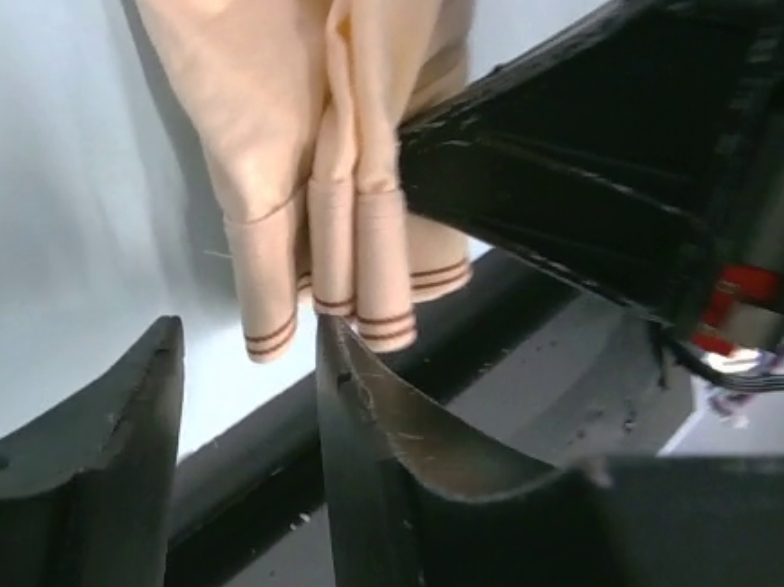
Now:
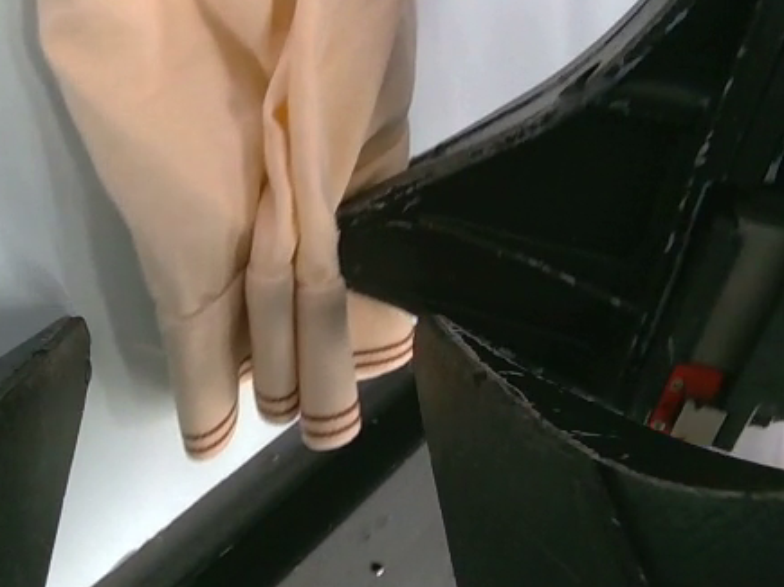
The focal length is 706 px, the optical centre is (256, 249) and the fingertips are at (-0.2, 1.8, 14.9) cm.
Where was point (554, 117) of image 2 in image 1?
[614, 24]
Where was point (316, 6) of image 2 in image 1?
out of view
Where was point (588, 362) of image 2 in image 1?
[638, 272]
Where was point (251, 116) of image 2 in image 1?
[315, 35]
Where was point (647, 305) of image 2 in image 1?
[699, 209]
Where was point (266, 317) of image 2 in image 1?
[327, 225]
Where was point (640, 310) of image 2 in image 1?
[692, 215]
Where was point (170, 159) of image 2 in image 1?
[237, 67]
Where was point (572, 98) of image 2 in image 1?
[632, 2]
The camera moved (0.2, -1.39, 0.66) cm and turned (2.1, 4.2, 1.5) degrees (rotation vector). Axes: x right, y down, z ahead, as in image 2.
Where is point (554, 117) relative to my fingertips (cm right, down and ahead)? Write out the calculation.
Match in image 1: (614, 24)
Lens distortion: small
Corrected for the turn = (614, 24) rotated by (-2.1, -4.2, -1.5) degrees = (542, 51)
Disparity in y = 51 - 117 = -66 px
Pixels from centre = 51 - 249 = -198 px
Depth = (focal length * move down - pixels from centre * move ahead) / disparity = (706 * (-1.39) - (-198) * 0.66) / (-66) = (-981.34 - (-130.68)) / (-66) = -850.66 / (-66) = 12.9 cm
Right of the camera = (x - centre x) * depth / focal length = (554 - 256) * 12.9 / 706 = 5.4 cm
Down from the camera = (y - centre y) * depth / focal length = (117 - 249) * 12.9 / 706 = -2.4 cm
Offset = (right, down, depth) - fingertips = (5.4, -2.4, 12.9) - (-0.2, 1.8, 14.9) = (5.6, -4.2, -2.0) cm
Would closing now pinch that exact spot? no
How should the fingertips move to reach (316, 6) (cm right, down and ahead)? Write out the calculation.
Match in image 1: out of view, so can't triangulate
Depth by eye: about 14.0 cm
Right of the camera = (x - centre x) * depth / focal length = (316 - 256) * 14.0 / 706 = 1.2 cm
Down from the camera = (y - centre y) * depth / focal length = (6 - 249) * 14.0 / 706 = -4.8 cm
Offset = (right, down, depth) - fingertips = (1.2, -4.8, 14.0) - (-0.2, 1.8, 14.9) = (1.4, -6.6, -0.9) cm
Would closing now pinch that exact spot? no
